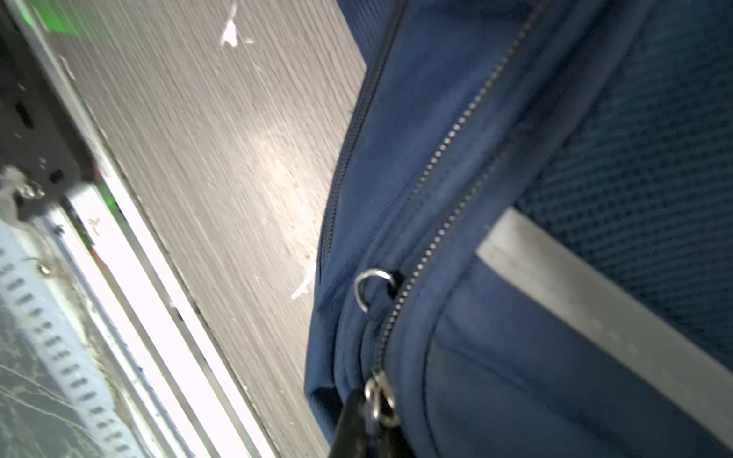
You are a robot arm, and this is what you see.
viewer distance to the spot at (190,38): 173 mm
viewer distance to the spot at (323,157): 176 mm
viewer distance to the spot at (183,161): 192 mm
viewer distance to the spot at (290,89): 170 mm
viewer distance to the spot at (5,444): 263 mm
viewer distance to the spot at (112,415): 242 mm
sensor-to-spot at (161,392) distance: 233 mm
